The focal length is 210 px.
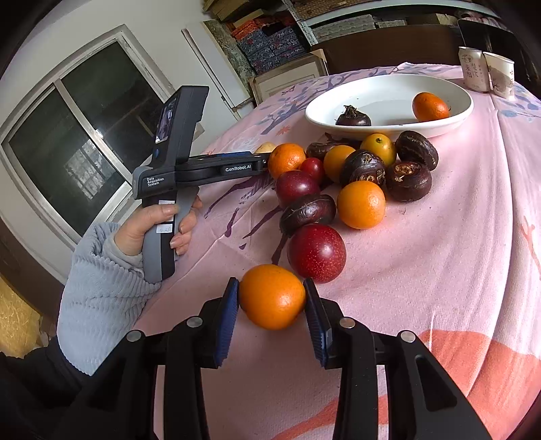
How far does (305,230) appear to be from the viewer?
0.129 m

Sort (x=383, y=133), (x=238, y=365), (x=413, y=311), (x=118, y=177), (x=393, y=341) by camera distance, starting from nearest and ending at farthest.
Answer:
(x=393, y=341) < (x=413, y=311) < (x=238, y=365) < (x=383, y=133) < (x=118, y=177)

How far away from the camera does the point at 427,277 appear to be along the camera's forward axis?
0.098 m

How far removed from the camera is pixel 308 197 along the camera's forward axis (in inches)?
5.90

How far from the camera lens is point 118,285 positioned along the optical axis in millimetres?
176

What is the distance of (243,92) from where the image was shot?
1.368 m

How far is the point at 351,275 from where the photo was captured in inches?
5.10

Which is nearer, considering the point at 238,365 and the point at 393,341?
the point at 393,341

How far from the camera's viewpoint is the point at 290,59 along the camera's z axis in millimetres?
1102

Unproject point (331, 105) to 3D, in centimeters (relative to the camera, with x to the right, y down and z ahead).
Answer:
(10.3, -21.7, 30.3)

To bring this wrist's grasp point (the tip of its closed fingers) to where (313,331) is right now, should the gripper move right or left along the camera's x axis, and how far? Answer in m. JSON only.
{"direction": "right", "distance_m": 0.017}

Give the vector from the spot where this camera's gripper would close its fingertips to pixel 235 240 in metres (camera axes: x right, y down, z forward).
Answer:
(-0.039, -0.027, 0.085)

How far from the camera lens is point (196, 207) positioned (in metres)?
0.226

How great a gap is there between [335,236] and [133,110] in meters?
1.572

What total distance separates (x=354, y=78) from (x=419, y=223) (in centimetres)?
51.0

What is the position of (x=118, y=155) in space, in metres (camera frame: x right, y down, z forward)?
(-0.999, -0.487, 1.015)

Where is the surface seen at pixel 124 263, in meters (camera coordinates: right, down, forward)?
(-0.159, 0.035, 0.183)

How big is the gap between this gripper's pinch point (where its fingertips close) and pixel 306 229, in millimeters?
42

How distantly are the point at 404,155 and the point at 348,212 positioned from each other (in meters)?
0.081

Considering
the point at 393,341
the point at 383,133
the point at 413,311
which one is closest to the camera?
the point at 393,341

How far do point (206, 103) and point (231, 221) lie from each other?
4.553 ft

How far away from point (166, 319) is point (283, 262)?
136 millimetres

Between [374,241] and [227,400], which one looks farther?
[374,241]

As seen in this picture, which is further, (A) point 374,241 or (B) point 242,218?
(B) point 242,218

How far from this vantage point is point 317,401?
0.082m

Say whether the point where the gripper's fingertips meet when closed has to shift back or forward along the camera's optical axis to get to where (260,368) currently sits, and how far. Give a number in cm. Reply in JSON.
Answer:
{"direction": "back", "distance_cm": 1.9}

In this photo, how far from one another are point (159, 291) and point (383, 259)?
237 millimetres
